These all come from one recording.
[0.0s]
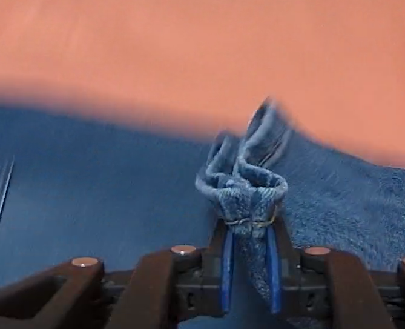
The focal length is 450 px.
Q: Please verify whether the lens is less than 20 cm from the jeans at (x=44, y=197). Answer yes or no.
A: No.
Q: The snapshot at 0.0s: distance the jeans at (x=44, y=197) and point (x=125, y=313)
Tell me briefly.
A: Estimated: 30.1 cm.
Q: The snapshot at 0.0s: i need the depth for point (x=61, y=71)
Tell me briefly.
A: 49.3 cm.
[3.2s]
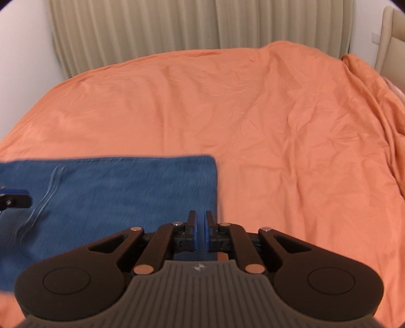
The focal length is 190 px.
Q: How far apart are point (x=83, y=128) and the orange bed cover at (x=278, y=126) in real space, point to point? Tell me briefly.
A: 41.6 cm or so.
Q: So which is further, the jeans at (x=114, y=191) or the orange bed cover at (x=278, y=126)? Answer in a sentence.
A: I think the orange bed cover.
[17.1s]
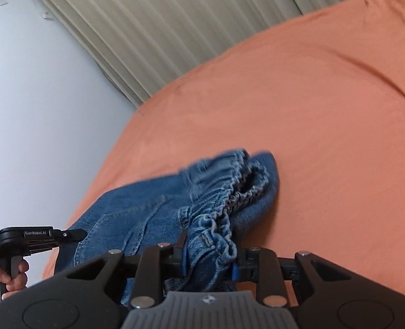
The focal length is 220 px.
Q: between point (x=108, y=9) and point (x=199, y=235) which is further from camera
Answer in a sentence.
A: The more distant is point (x=108, y=9).
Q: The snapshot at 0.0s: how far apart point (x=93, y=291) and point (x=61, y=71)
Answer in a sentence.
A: It comes to 45.0 cm.
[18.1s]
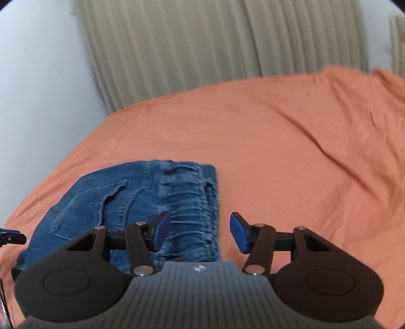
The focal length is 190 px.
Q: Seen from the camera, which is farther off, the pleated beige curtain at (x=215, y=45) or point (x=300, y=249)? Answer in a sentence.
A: The pleated beige curtain at (x=215, y=45), it's more distant.
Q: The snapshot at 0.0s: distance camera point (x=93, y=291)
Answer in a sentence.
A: I'd say 8.5 cm.
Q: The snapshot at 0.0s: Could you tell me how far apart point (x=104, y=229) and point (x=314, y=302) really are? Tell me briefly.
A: Somewhere around 25.4 cm.
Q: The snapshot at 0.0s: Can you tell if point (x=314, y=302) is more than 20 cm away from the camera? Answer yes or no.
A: No.
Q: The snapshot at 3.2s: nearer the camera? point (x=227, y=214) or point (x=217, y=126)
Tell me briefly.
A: Point (x=227, y=214).
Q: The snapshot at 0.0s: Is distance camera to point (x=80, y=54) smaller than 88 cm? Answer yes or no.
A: Yes.
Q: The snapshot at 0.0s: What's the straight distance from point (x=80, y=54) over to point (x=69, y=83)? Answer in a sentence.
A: I get 5.8 cm.
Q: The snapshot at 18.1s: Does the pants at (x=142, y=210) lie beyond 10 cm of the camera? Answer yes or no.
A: Yes.
